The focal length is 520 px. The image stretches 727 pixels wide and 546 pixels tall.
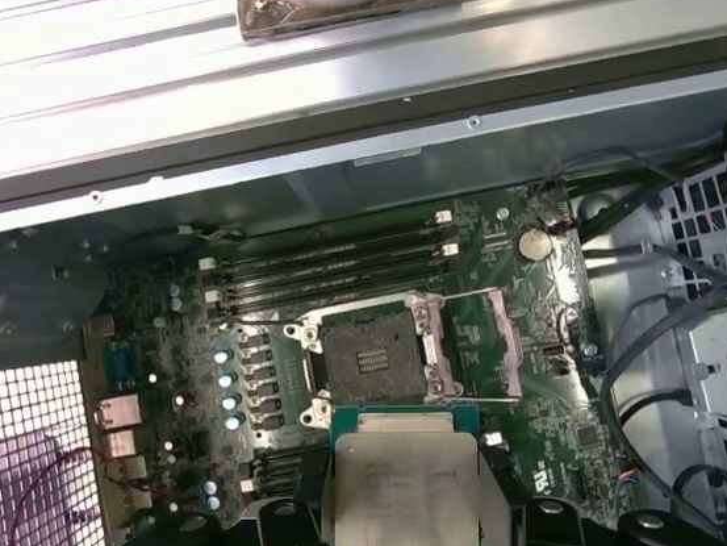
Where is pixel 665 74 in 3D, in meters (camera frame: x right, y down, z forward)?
(0.108, -0.071, 0.182)

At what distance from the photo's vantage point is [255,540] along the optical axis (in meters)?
0.107

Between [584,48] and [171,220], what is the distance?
294 mm

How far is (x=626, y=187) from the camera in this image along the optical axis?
0.343 m

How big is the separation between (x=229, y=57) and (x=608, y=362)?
0.328m

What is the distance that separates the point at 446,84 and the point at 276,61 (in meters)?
0.120

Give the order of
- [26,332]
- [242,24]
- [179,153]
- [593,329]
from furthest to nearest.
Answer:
[242,24] > [593,329] > [26,332] > [179,153]

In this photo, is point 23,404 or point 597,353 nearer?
point 23,404

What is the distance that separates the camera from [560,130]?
224 millimetres

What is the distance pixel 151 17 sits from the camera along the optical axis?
0.371 m

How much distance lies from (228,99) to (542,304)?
0.834ft

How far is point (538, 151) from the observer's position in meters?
0.259

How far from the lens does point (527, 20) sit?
361mm

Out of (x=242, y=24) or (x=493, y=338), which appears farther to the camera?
(x=242, y=24)

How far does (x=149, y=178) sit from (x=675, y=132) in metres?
0.267

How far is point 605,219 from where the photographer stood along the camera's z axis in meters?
0.336

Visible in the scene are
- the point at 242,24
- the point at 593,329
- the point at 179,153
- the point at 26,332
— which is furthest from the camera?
the point at 242,24

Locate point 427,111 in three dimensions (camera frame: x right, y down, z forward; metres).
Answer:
(0.023, -0.057, 0.184)

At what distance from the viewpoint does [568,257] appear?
0.327 meters

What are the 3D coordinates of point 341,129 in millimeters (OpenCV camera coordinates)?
(-8, -51, 184)

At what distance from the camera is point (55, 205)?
188 mm

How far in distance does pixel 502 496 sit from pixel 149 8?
15.49 inches
